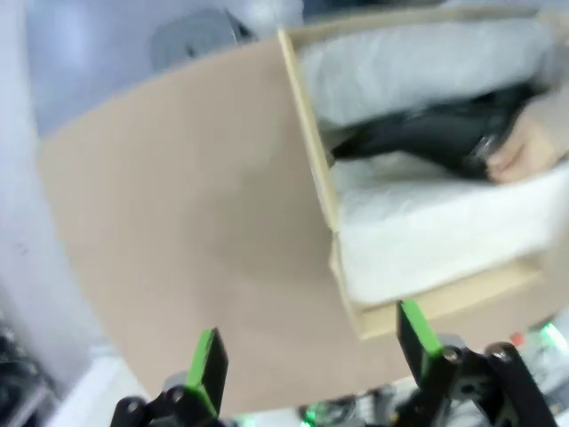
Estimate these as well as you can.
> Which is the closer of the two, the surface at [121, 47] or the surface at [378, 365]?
The surface at [378, 365].
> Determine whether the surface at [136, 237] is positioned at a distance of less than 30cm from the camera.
No.
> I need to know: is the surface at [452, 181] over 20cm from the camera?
Yes.
